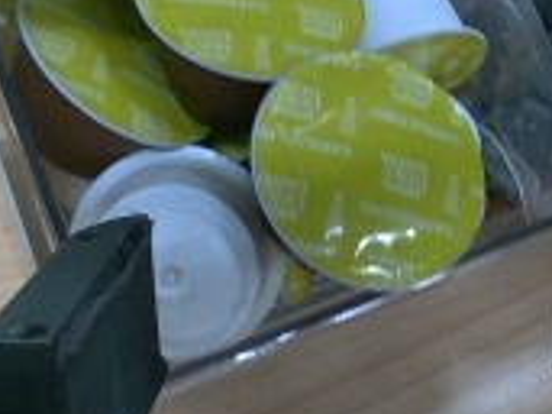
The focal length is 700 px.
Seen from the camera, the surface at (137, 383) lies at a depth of 3.6 inches.
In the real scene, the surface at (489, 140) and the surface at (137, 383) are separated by 5.8 inches, point to point.
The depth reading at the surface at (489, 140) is 8.2 inches.
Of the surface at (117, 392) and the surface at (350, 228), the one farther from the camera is the surface at (350, 228).
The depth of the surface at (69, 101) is 6.2 inches.
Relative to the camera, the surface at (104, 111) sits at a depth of 6.3 inches.
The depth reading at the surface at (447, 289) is 9.6 inches.
